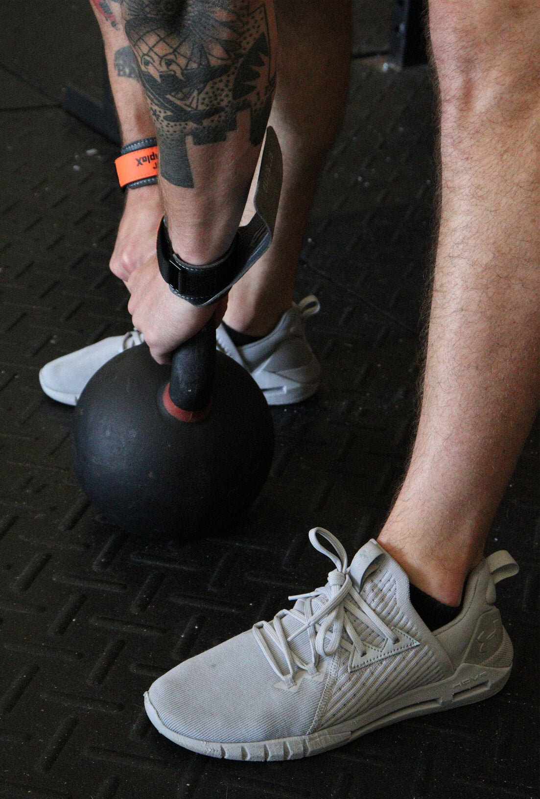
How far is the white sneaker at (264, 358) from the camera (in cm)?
188.0
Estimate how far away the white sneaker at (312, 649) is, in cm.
153.2
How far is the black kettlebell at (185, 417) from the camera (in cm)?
164.8
